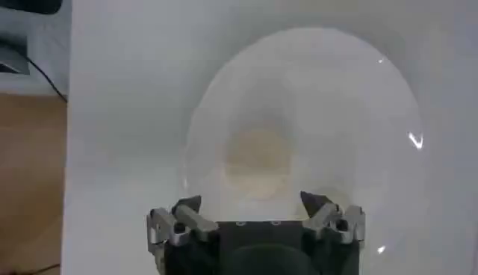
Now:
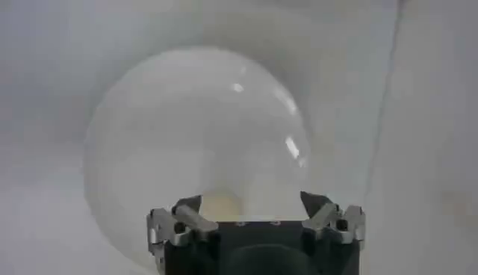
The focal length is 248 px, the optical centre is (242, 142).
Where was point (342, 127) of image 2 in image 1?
[453, 114]
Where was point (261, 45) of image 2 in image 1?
[357, 28]
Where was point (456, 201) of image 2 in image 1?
out of view
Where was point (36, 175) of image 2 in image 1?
[136, 195]
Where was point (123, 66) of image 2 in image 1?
[212, 69]
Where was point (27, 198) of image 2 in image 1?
[130, 220]
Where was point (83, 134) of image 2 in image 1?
[177, 149]
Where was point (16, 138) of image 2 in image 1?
[115, 159]
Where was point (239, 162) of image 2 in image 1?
[340, 165]
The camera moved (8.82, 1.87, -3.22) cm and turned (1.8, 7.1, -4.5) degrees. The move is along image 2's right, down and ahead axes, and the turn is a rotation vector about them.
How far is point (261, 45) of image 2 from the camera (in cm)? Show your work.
Match in image 1: (357, 28)
Lens distortion: small
Without the rotation = (357, 28) rotated by (-1.8, -7.1, 4.5) degrees = (328, 50)
Parallax in x = 328 - 261 = 67 px
Pixels from centre = 328 - 242 = 86 px
Depth = (focal length * move right - pixels from centre * move ahead) / parallax = (248 * 8.82 - 86 * (-3.22)) / 67 = (2187.36 - (-276.92)) / 67 = 2464.28 / 67 = 36.8 cm
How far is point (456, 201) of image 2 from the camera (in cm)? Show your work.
Match in image 1: out of view, so can't triangulate
Depth ≈ 31.5 cm
